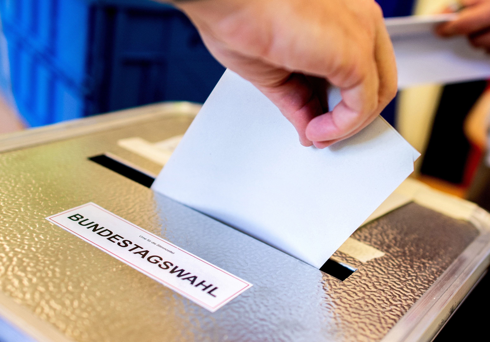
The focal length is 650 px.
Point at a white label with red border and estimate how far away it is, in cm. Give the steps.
Location: (152, 255)
Endpoints: (52, 215), (235, 296)
Size in the image = sqrt((235 - 52)^2 + (296 - 215)^2) = 200 px
Physical size: about 13.6 cm
Depth = focal length * physical size / size in the image = 650 * 13.6 / 200 = 44.2 cm
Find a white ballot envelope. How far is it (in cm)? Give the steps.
Location: (281, 174)
Endpoints: (173, 152), (389, 194)
Size in the image = sqrt((389 - 173)^2 + (194 - 152)^2) = 220 px
Physical size: about 16.1 cm
Depth = focal length * physical size / size in the image = 650 * 16.1 / 220 = 47.6 cm
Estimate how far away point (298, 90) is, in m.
0.413
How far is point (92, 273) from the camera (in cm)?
41.5
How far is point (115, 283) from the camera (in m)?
0.412
